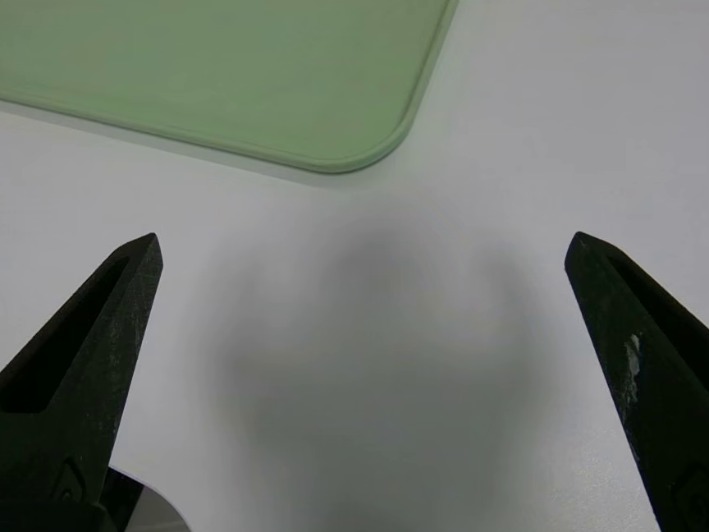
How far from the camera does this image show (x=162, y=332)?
221 mm

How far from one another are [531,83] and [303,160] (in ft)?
0.333

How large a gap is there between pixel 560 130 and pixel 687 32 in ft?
0.217

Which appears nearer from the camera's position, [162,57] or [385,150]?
[385,150]

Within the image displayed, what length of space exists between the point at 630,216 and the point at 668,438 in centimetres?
13.8

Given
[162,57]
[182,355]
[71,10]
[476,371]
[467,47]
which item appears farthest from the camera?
[71,10]

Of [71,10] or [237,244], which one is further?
[71,10]

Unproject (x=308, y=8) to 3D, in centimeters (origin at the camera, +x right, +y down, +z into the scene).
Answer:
(-2.3, -12.7, 26.3)

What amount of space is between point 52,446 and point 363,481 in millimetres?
137

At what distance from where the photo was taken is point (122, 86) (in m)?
0.269

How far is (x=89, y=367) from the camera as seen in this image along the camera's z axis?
8.0 cm

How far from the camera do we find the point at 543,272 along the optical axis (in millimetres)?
202

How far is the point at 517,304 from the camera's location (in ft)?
0.656

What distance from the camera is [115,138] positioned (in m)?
0.261

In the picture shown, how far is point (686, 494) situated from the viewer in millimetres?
80

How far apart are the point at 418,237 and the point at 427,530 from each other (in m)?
0.107

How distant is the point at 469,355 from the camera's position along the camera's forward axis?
197 millimetres

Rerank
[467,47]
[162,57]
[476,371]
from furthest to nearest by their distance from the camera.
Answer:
[162,57] > [467,47] > [476,371]

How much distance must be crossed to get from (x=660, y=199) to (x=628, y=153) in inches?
0.85

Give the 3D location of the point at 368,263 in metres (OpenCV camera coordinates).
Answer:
(0.005, -0.001, 0.215)

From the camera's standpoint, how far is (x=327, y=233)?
0.730 ft

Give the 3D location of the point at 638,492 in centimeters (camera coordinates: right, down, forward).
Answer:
(9.0, 7.2, 17.4)
